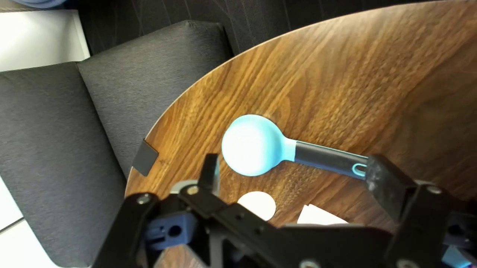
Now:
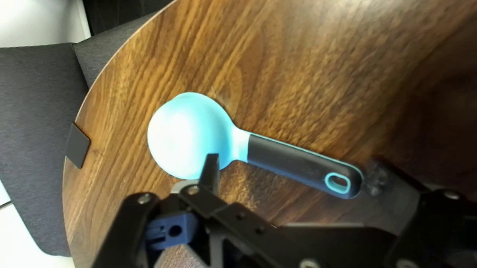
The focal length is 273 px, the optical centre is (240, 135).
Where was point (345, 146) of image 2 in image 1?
[363, 146]
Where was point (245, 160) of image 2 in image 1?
[292, 159]
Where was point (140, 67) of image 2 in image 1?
[209, 97]
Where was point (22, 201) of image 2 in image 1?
[36, 217]
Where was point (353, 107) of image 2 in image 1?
[368, 120]
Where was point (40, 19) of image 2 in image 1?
[40, 40]
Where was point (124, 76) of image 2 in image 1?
[195, 104]
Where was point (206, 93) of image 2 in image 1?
[262, 114]
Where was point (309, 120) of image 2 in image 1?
[338, 130]
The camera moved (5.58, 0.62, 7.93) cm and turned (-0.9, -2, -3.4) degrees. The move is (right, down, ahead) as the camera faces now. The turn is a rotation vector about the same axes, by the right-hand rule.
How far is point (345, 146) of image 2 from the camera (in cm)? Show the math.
In image 1: (363, 146)
Lens distortion: small
With the camera's turn undone = (363, 146) rotated by (0.9, 2, 3.4) degrees = (374, 150)
Parallax in x = 374 - 345 = 29 px
Pixels from centre = 374 - 240 = 134 px
Depth = (focal length * move right - pixels from centre * move ahead) / parallax = (273 * 5.58 - 134 * 7.93) / 29 = (1523.34 - 1062.62) / 29 = 460.72 / 29 = 15.9 cm
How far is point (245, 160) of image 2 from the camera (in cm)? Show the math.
In image 1: (292, 159)
Lens distortion: small
With the camera's turn undone = (292, 159) rotated by (0.9, 2, 3.4) degrees = (300, 158)
Parallax in x = 300 - 245 = 55 px
Pixels from centre = 300 - 240 = 60 px
Depth = (focal length * move right - pixels from centre * move ahead) / parallax = (273 * 5.58 - 60 * 7.93) / 55 = (1523.34 - 475.8) / 55 = 1047.54 / 55 = 19.0 cm
